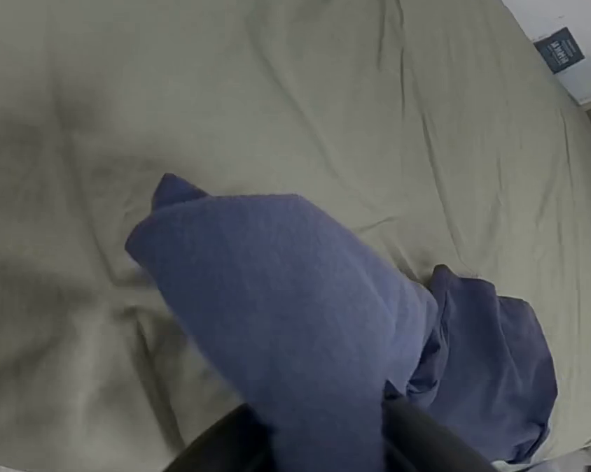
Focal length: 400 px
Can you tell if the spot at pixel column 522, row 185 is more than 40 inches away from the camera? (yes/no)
no
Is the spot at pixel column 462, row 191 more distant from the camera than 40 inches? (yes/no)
no
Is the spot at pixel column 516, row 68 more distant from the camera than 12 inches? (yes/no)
yes
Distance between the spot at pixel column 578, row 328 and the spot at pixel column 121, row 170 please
~29.2 inches
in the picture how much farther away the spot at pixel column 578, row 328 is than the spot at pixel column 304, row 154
~12.3 inches
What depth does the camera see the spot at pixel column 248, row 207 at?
~3.7 inches
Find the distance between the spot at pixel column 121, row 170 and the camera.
~7.7 inches
